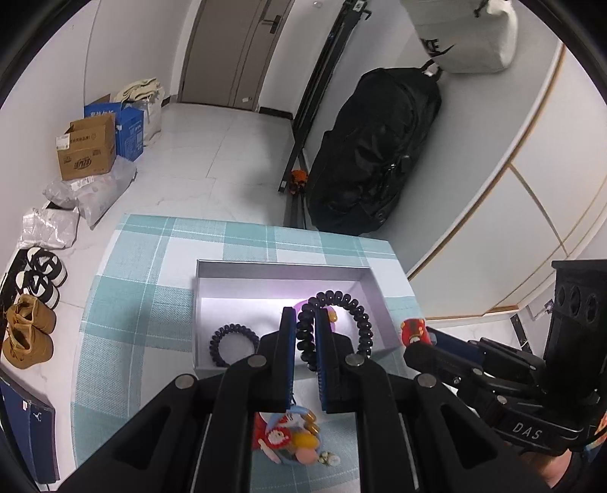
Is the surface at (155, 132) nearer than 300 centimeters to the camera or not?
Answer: Yes
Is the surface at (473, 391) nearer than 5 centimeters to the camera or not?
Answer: No
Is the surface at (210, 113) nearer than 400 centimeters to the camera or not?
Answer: Yes
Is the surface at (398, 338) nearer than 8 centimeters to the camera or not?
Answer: No
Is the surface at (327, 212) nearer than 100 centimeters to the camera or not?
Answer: Yes
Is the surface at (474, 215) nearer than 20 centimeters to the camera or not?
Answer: No
